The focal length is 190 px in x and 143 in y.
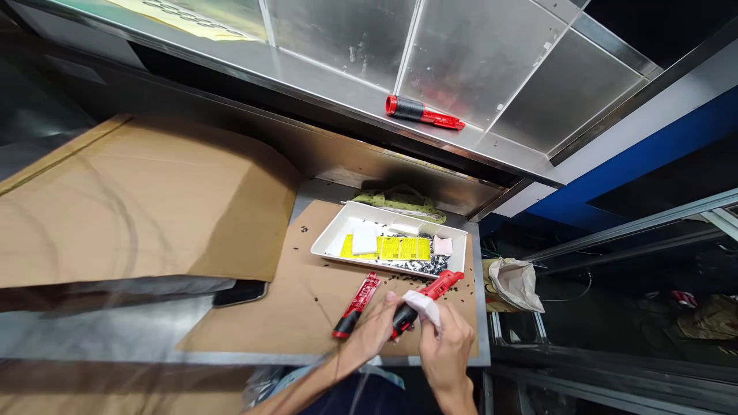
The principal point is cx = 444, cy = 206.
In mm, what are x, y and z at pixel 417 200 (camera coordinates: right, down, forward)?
(-89, -27, 629)

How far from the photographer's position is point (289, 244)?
47.3cm

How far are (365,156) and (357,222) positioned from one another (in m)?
0.26

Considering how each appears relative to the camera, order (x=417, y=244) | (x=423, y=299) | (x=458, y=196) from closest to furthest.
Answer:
(x=423, y=299) < (x=417, y=244) < (x=458, y=196)

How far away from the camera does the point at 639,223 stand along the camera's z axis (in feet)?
2.07

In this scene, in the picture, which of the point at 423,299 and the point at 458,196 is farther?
the point at 458,196

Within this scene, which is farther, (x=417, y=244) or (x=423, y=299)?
(x=417, y=244)

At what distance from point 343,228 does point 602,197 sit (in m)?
0.91

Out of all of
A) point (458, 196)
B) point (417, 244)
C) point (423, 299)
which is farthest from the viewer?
point (458, 196)

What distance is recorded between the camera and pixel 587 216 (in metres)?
0.81

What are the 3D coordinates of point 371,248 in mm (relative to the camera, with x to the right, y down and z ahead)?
(-204, 156, 523)

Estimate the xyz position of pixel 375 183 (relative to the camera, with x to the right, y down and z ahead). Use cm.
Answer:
(-24.4, -10.8, 66.3)

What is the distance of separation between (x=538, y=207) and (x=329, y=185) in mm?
785

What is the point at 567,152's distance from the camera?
451 mm

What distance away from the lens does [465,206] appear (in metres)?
0.75

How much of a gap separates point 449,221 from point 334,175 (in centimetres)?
46.2

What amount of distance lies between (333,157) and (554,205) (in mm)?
798

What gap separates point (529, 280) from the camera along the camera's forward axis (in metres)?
0.97

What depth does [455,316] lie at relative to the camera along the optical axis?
258 mm

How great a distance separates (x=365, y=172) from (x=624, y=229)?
93.9 cm

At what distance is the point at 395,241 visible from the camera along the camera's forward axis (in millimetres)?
575

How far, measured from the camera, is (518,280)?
1.06m
